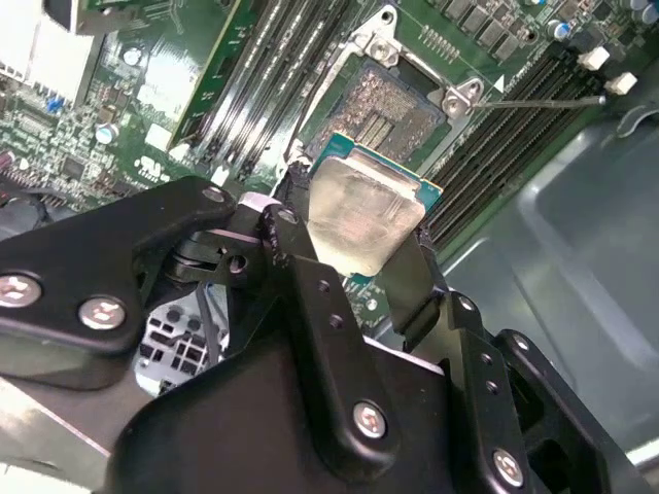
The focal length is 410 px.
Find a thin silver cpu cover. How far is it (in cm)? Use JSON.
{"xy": [365, 206], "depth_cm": 14.3}
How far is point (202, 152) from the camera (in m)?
0.216
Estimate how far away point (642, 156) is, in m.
0.182
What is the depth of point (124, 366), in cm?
6.2
